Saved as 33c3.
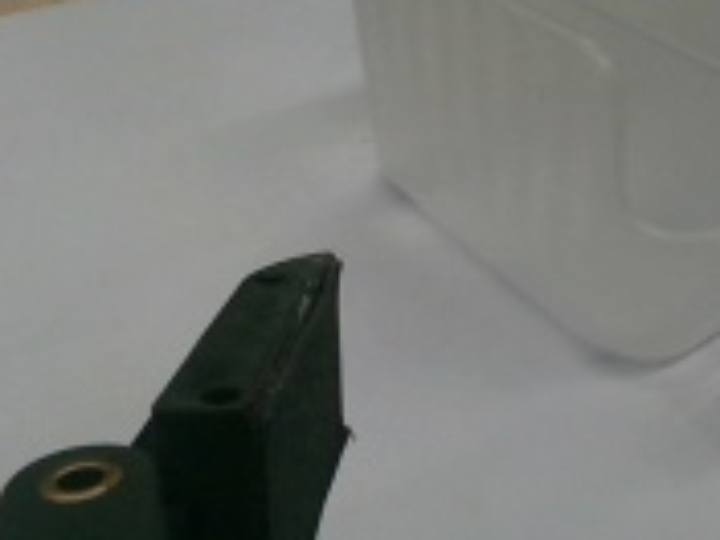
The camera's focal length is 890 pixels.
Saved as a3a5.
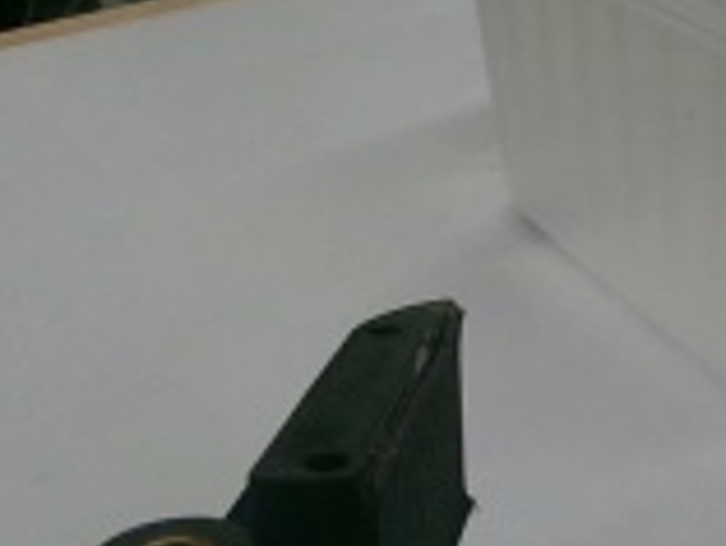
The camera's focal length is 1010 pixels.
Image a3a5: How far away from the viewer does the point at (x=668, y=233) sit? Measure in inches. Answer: Around 8.7 inches.
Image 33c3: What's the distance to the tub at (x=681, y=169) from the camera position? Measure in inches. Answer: 10.7 inches from the camera.
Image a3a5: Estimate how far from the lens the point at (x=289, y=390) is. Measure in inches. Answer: 10.0 inches, roughly.
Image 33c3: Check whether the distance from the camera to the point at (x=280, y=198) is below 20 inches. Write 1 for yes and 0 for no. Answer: 1
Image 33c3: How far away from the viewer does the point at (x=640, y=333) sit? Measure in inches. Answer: It's 8.8 inches away.
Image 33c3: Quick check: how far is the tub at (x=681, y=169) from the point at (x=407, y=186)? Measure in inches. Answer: I get 3.4 inches.
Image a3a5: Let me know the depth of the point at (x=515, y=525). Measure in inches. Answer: Close to 8.4 inches.
